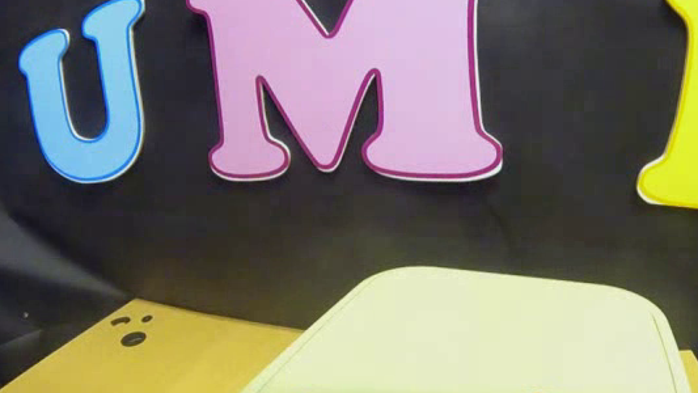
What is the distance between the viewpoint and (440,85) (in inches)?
15.06

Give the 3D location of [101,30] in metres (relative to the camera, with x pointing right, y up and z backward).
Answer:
(-0.358, 0.271, -0.467)

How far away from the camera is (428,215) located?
452 millimetres

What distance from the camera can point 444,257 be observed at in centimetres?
47.2

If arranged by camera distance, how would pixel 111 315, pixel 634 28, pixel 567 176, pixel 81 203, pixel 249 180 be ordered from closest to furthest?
pixel 634 28, pixel 567 176, pixel 249 180, pixel 81 203, pixel 111 315

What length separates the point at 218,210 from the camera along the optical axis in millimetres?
557

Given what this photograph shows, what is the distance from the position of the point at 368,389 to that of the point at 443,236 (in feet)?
1.01

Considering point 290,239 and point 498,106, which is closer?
point 498,106

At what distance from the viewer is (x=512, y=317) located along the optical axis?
8.54 inches

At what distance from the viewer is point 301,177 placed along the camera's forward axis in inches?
19.01

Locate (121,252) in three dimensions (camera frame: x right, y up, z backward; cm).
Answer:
(-43.4, -10.3, -69.8)

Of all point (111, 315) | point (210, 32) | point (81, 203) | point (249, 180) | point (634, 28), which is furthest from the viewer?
point (111, 315)

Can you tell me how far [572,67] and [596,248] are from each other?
0.23 meters

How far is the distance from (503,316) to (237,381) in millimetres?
492

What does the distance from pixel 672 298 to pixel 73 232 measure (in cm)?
101.3

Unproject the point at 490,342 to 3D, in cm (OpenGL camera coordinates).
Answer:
(7.2, -8.6, -19.6)

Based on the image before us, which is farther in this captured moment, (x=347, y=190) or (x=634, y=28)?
(x=347, y=190)

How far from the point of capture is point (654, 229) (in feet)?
1.19

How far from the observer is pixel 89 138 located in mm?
548

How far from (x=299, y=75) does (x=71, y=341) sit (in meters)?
0.77

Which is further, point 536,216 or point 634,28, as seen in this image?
point 536,216

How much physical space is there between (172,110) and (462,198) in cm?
38.2

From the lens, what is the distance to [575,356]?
0.558 feet
